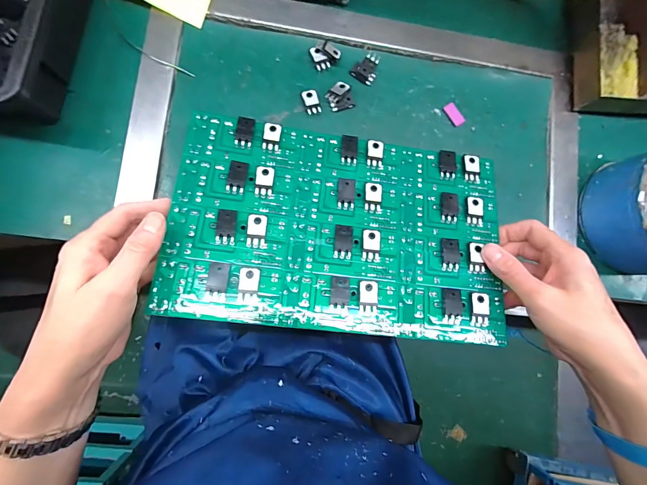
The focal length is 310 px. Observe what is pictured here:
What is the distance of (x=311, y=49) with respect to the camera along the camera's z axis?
324 mm

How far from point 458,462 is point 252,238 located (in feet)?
4.078

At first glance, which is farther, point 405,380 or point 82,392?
point 405,380

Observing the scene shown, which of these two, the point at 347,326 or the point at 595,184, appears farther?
the point at 595,184

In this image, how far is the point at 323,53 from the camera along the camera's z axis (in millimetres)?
323

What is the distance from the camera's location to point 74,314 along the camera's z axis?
18.8 cm

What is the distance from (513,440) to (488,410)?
114mm

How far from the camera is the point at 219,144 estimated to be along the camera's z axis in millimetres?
275

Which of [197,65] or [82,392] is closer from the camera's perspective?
[82,392]

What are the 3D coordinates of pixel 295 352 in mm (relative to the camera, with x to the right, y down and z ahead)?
(-32, 128, 367)

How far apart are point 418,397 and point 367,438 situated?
37.09 inches

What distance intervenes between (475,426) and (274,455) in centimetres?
125.1

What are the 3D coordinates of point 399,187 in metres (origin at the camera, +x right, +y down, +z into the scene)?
(0.070, -0.051, 0.289)

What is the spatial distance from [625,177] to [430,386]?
0.954 meters

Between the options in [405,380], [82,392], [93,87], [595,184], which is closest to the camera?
[82,392]

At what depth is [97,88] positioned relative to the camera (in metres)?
0.296

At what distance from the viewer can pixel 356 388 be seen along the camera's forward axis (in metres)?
0.379

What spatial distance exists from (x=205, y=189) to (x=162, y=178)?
66 millimetres

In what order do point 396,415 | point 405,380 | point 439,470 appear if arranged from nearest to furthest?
1. point 396,415
2. point 405,380
3. point 439,470

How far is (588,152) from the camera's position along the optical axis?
347 millimetres

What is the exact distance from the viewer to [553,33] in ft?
1.164

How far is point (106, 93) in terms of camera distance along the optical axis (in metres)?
0.295

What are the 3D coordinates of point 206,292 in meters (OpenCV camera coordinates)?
(-0.088, 0.038, 0.237)
